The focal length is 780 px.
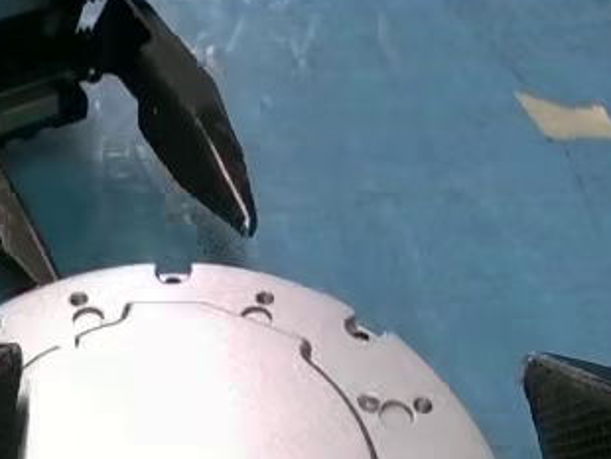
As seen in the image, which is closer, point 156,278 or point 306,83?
point 156,278

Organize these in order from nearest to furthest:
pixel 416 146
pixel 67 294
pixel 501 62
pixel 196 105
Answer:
pixel 67 294
pixel 196 105
pixel 416 146
pixel 501 62

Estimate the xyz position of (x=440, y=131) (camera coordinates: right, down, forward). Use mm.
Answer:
(41, -31, 258)

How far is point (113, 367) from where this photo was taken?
0.102m

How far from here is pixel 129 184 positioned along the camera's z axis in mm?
220

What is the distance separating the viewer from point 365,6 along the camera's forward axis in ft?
1.079

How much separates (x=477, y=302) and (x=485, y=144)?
0.241ft

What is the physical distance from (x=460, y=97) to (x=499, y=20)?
0.068 meters

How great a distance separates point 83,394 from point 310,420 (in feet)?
0.097

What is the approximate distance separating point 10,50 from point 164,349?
0.118m

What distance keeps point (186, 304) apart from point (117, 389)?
1.8 centimetres

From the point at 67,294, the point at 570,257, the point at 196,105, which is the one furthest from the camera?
the point at 570,257

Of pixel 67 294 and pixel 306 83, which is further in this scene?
pixel 306 83

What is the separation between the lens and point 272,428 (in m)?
0.097

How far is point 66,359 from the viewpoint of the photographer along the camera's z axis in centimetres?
10.2

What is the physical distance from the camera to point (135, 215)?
0.209 meters

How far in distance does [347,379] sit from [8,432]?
46 millimetres

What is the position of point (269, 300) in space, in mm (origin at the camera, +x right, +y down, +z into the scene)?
(-6, 11, 122)

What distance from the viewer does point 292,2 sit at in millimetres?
328

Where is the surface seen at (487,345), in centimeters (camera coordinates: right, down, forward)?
(4.1, 2.7, 18.5)

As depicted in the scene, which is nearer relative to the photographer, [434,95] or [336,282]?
[336,282]

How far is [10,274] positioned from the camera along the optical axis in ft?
0.526

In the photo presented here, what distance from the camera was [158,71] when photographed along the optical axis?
0.192 metres
